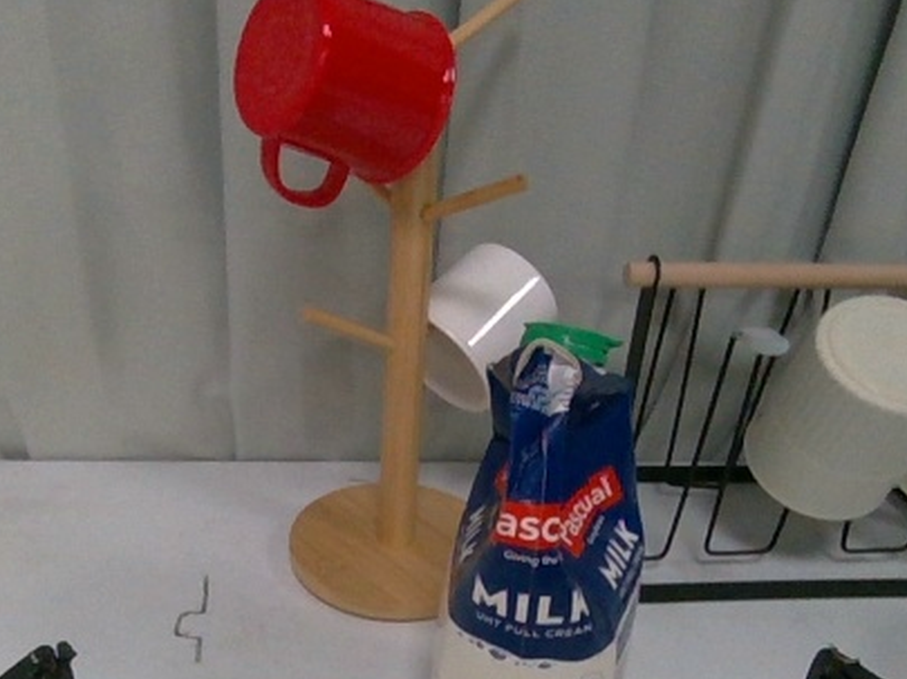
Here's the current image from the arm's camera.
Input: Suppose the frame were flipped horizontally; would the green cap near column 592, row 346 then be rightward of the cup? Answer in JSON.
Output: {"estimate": "no"}
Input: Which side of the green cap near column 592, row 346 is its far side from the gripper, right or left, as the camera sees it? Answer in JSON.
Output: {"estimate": "right"}
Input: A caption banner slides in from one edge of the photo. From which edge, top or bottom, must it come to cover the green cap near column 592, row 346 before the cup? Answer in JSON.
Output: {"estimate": "bottom"}
